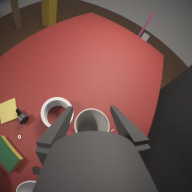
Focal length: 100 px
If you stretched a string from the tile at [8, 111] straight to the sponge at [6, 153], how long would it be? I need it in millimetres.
approximately 143 millimetres
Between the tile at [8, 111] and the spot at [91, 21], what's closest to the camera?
the tile at [8, 111]
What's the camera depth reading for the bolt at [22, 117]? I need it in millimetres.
approximately 242 millimetres
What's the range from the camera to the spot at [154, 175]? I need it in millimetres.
approximately 375 millimetres
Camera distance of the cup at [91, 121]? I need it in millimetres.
approximately 309 millimetres
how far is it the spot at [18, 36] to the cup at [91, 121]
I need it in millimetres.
approximately 2338 millimetres
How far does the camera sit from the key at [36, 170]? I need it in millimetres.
approximately 214 millimetres
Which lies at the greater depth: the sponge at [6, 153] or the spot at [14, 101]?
the spot at [14, 101]
